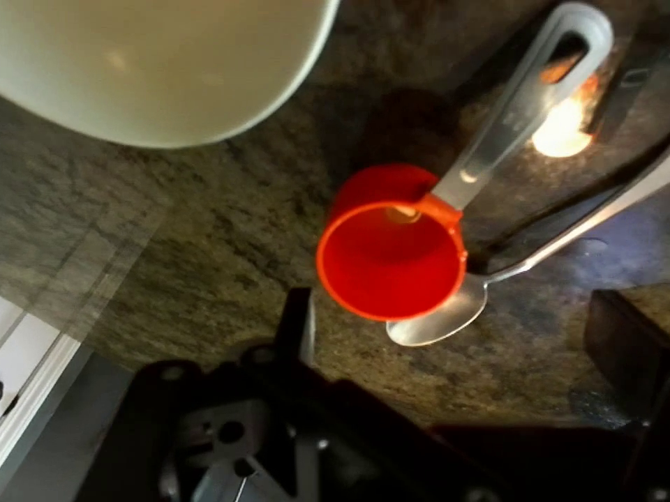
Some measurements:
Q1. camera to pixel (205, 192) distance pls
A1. 0.242 m.

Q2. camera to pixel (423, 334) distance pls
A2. 0.257 m.

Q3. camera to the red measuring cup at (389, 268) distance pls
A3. 0.216 m.

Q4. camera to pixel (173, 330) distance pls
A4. 0.372 m.

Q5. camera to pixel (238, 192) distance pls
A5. 0.236 m.

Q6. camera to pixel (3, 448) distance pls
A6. 1.411 m.

